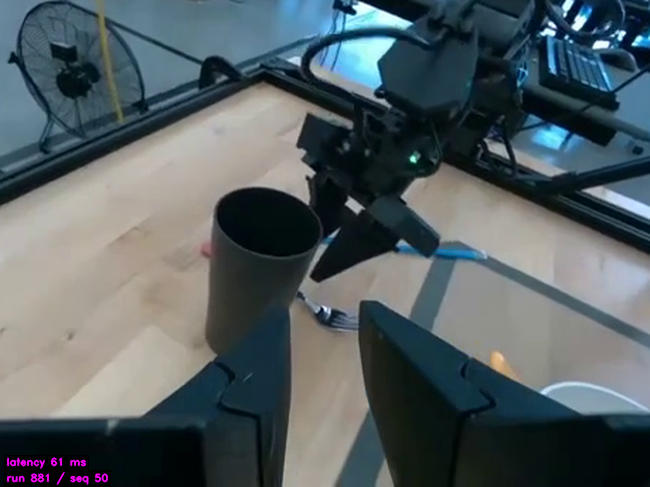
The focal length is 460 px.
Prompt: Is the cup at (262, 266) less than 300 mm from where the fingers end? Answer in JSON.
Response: {"result": true}

